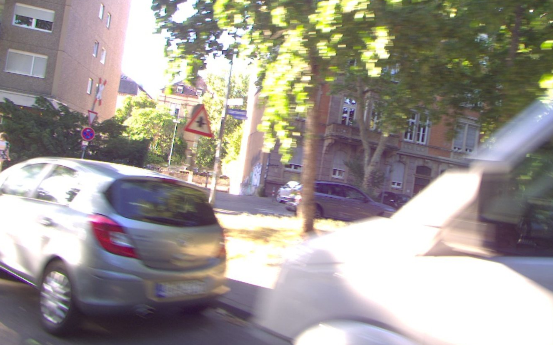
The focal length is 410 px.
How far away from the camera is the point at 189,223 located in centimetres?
403

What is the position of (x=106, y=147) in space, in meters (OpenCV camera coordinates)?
(-8.26, -1.19, 20.73)

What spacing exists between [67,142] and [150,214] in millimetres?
19565

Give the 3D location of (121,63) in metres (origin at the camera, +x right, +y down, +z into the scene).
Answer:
(-14.10, -9.55, 38.81)

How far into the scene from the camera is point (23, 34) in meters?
26.5

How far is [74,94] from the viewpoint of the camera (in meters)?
29.3

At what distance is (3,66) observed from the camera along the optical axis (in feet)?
86.5

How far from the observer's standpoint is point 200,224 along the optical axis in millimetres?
4176

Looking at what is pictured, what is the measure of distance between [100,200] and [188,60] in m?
4.35

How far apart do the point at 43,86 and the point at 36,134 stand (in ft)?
27.5

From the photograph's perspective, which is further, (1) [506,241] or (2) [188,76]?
(2) [188,76]

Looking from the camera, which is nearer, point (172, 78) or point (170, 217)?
point (170, 217)

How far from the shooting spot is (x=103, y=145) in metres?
20.8

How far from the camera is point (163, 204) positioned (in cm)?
393

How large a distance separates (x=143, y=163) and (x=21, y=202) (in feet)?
60.1

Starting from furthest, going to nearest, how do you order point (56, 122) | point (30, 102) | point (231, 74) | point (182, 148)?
point (182, 148), point (30, 102), point (56, 122), point (231, 74)

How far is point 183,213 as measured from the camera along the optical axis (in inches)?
165

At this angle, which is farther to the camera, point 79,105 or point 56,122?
point 79,105

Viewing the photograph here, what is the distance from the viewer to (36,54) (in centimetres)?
2656

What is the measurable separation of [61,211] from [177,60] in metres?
4.52

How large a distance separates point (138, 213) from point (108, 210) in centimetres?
25

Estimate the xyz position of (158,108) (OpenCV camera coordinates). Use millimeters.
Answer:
(-20526, -10773, 74032)

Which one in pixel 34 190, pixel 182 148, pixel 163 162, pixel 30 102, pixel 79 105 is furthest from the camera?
pixel 182 148
